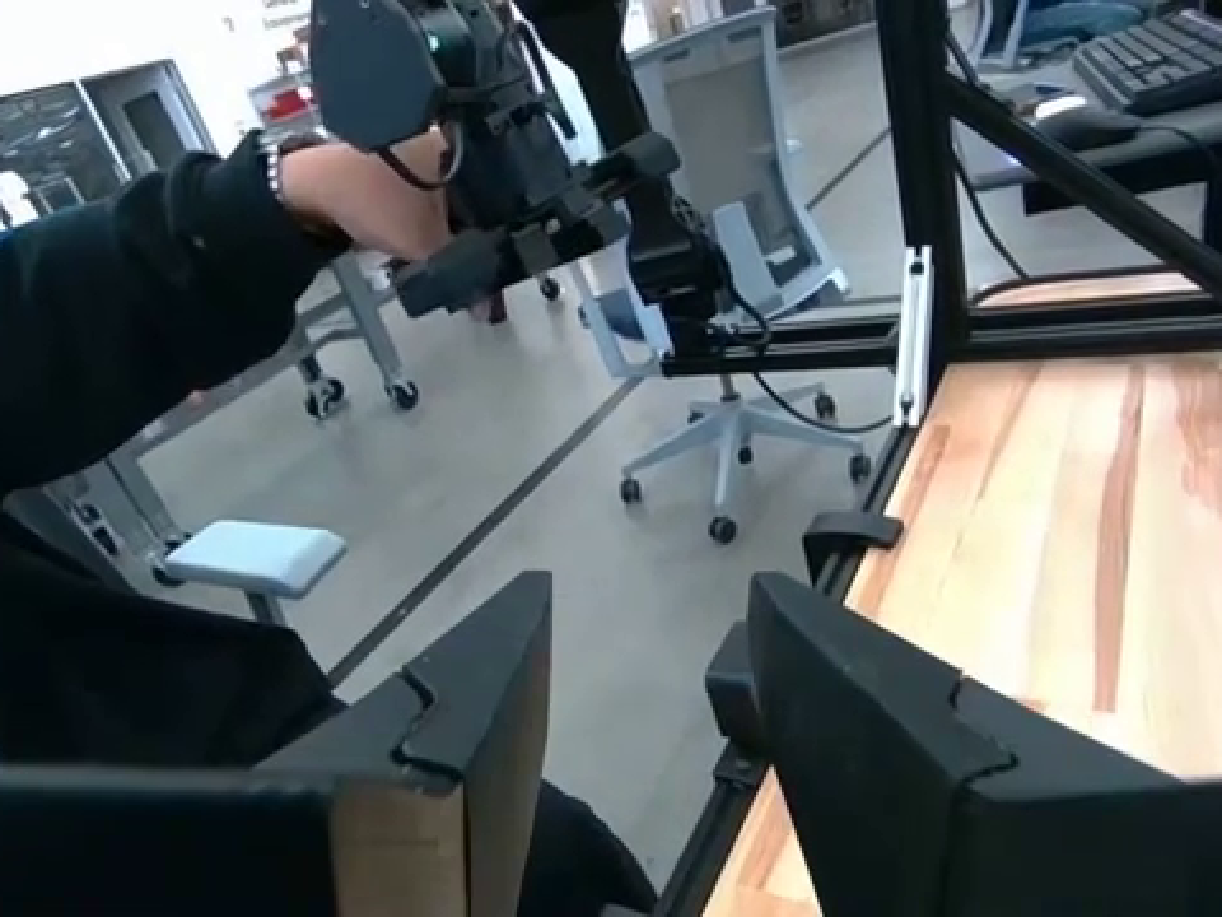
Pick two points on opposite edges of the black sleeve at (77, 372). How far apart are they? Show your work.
Actual size ≈ 12.4 cm
Opposite edges: (24, 228), (108, 453)
Size in pixels = √((108 − 24)² + (453 − 228)²) = 240 px
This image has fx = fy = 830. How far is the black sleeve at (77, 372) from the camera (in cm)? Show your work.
Distance from the camera = focal length × actual size / size in pixels = 830 × 12.4 / 240 = 42.9 cm
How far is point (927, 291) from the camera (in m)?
0.67
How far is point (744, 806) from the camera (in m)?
0.40
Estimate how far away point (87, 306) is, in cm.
42.1
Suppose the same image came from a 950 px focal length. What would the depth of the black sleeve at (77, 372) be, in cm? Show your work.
Distance from the camera = focal length × actual size / size in pixels = 950 × 12.4 / 240 = 49.1 cm
